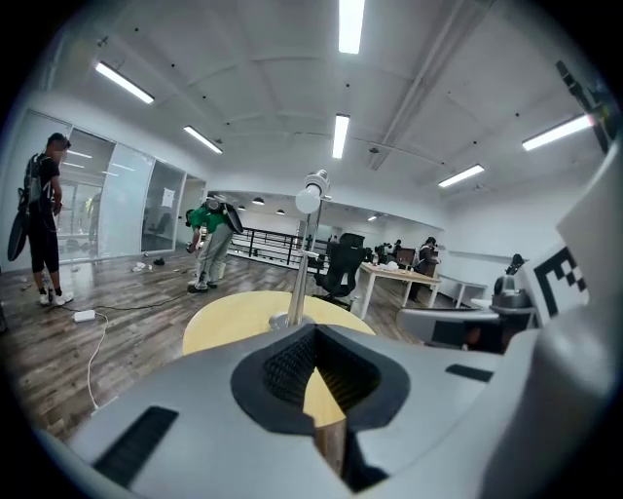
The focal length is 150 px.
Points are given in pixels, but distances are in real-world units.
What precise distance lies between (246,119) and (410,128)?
12.283 ft

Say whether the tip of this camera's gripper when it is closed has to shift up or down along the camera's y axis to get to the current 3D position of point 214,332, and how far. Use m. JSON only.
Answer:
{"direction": "down", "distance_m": 0.173}

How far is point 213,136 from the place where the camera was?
3.203 metres

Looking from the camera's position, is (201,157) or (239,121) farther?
(201,157)

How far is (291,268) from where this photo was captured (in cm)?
429.5

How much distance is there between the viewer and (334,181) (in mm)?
3990

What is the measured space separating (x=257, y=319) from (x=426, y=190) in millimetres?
5457

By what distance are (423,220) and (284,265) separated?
450.1cm

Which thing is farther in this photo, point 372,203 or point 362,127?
point 372,203

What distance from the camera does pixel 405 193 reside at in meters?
3.864

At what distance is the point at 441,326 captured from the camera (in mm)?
101

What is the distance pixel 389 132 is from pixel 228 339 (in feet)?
12.169

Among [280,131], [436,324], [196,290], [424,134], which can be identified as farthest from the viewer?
[280,131]

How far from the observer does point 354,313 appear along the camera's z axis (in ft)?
7.051

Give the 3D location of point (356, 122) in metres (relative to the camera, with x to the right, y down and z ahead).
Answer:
(0.905, -2.705, 2.456)

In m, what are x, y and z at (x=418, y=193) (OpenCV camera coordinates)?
(3.223, -1.766, 3.828)

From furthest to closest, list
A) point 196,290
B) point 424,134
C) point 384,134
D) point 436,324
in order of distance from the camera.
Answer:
point 384,134, point 424,134, point 196,290, point 436,324

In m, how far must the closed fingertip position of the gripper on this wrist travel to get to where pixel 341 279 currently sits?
1.842

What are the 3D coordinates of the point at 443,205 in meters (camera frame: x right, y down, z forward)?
(4.224, -1.480, 3.770)

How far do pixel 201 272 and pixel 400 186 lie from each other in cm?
521.7

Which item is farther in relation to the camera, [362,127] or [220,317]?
[362,127]

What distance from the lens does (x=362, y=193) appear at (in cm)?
397.1

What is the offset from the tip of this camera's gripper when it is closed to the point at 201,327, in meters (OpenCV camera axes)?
(-0.326, 0.166, 0.217)

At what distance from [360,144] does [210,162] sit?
4.848m

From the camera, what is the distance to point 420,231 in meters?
4.916

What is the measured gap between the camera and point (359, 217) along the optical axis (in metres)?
5.781

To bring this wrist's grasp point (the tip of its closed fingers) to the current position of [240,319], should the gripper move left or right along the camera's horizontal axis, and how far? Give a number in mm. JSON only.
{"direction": "left", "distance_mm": 249}
